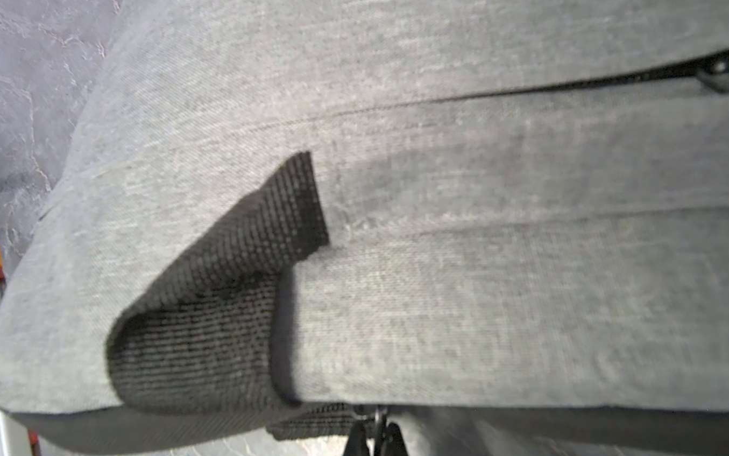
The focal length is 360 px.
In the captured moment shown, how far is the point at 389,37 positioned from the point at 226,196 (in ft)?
0.15

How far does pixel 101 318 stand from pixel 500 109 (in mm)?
94

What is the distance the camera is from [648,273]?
0.198 ft

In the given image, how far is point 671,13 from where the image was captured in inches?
2.77

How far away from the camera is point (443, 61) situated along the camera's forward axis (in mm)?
74

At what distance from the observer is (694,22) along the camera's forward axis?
6.9 cm

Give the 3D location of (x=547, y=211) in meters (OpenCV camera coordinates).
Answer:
(0.033, -0.003, 0.064)

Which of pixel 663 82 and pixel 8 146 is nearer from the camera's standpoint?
pixel 663 82

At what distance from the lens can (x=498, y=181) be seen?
0.212ft

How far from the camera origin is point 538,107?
6.7 cm

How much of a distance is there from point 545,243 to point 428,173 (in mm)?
23

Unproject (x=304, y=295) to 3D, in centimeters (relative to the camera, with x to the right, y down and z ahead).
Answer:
(-1.1, 1.2, 6.8)

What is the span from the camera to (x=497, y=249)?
0.210 ft

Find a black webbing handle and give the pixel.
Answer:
[213,308]

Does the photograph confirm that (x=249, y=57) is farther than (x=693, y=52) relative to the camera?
Yes

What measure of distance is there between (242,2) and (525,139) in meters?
0.08

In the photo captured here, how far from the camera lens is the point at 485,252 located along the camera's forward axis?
64 millimetres

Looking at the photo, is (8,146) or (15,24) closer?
(8,146)
